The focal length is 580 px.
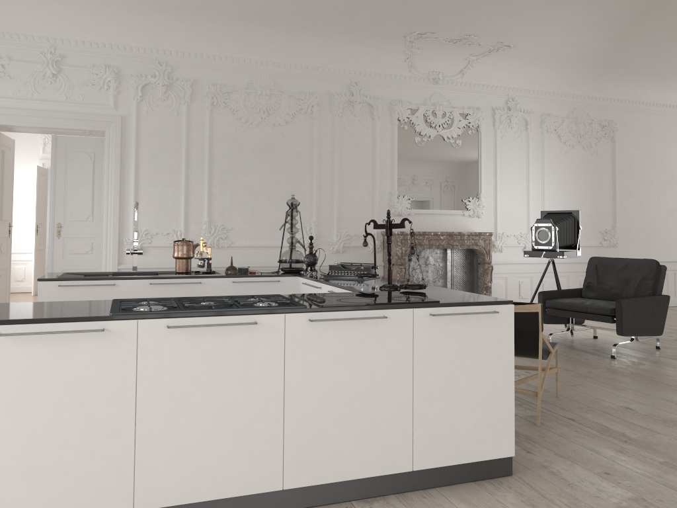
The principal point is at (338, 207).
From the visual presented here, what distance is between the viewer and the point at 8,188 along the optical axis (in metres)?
7.48

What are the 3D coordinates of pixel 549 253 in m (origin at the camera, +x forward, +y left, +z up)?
(7.01, -2.53, -0.55)

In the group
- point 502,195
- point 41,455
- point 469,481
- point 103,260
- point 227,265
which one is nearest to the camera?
point 41,455

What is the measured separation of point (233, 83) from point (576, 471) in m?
6.00

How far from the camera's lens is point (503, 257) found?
885 cm

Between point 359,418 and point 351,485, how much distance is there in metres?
0.31

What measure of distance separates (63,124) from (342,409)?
5.61 m

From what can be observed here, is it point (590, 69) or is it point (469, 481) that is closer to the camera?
point (469, 481)

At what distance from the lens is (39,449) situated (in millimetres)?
2243

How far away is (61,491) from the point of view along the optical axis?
2.26 meters

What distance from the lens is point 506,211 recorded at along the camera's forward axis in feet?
29.2

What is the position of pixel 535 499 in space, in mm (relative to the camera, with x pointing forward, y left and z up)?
(2711, -912, -1353)

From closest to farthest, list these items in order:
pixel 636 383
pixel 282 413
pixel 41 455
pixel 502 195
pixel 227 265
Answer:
pixel 41 455 < pixel 282 413 < pixel 636 383 < pixel 227 265 < pixel 502 195

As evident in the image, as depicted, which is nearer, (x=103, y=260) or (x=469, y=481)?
(x=469, y=481)

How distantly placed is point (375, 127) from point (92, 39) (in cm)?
377

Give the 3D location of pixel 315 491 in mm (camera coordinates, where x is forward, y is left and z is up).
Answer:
(2619, 102, -1274)

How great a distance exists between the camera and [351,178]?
806 cm

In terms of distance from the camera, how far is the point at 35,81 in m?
6.77

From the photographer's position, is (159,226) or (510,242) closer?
(159,226)

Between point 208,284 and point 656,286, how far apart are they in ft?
15.6

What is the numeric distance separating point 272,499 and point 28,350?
120 centimetres

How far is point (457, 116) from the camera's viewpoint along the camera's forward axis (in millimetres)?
8651

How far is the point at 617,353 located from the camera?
6.03 meters
